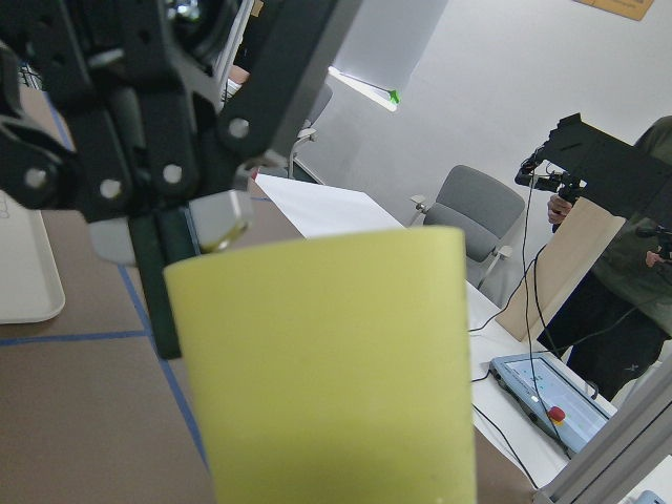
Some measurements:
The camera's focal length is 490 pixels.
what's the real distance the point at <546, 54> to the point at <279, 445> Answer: 289.5 centimetres
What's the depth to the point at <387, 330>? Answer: 9.4 centimetres
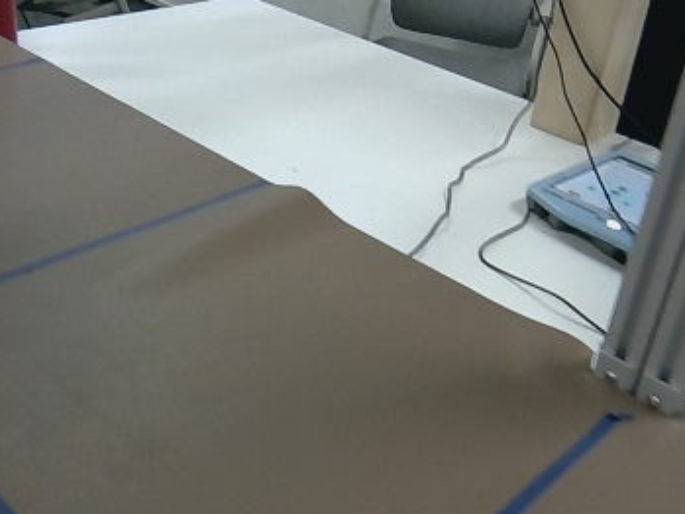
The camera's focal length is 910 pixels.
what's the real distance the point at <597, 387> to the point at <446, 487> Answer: 16.1 centimetres
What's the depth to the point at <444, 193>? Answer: 114.0 centimetres
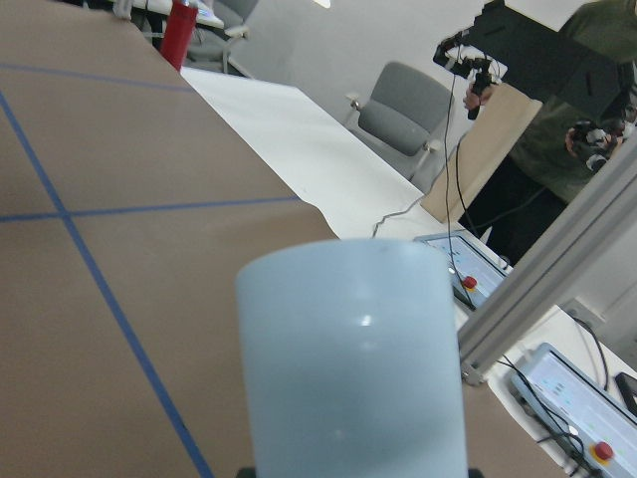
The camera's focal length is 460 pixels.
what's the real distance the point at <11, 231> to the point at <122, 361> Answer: 20.4 centimetres
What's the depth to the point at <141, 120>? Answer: 81.5 centimetres
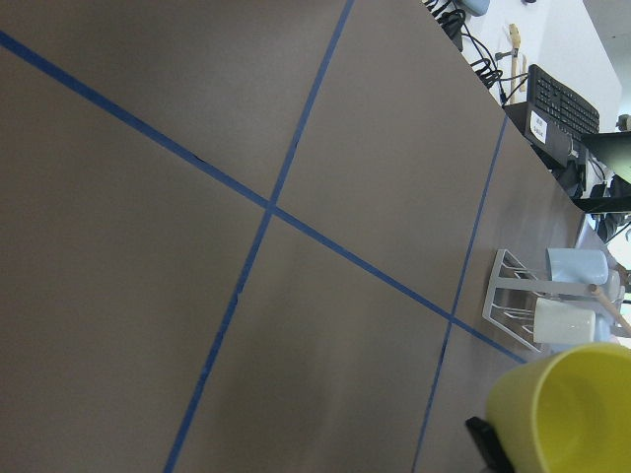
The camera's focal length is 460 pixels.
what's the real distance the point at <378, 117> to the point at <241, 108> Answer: 21.6 centimetres
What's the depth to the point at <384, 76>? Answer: 63.0 centimetres
